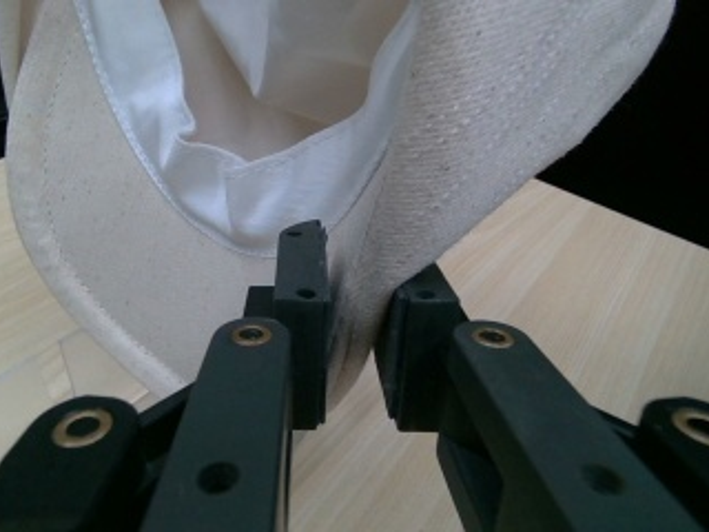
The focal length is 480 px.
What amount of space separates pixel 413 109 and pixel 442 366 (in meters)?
0.04

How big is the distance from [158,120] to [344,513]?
0.19 metres

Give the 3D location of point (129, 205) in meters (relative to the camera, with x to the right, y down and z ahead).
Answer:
(-0.079, -0.021, 0.163)

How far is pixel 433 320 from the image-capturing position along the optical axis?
0.08m

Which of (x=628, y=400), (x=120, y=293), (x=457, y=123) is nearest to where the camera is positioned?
(x=457, y=123)

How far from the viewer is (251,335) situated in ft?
0.25

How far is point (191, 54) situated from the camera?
0.17 m

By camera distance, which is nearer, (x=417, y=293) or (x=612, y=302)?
(x=417, y=293)

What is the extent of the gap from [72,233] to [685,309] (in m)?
0.39

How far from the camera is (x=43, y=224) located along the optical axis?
0.477ft

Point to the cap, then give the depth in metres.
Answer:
(120, 253), 0.159 metres

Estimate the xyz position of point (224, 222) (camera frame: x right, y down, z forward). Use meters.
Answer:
(-0.046, -0.015, 0.167)

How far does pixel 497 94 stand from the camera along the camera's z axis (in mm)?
72

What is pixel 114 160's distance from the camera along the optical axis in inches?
6.28

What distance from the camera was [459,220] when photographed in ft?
0.28

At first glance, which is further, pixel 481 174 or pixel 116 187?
pixel 116 187

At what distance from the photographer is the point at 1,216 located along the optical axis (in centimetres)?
33.4

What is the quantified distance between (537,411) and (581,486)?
12mm
